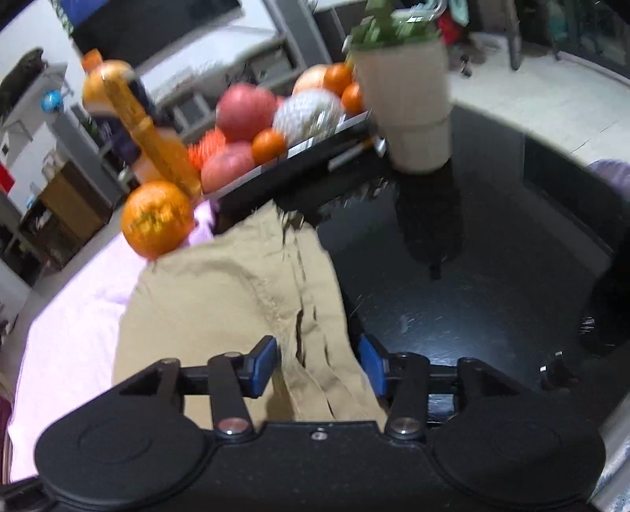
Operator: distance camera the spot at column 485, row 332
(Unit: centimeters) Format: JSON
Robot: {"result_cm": 17.5}
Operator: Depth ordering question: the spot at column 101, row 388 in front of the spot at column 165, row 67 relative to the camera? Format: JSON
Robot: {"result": true}
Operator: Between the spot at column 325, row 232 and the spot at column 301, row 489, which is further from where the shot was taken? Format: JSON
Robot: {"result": "spot at column 325, row 232"}
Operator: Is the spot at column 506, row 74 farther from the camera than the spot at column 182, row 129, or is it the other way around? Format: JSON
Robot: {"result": "spot at column 182, row 129"}
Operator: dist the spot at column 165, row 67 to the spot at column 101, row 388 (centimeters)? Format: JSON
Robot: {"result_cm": 227.9}
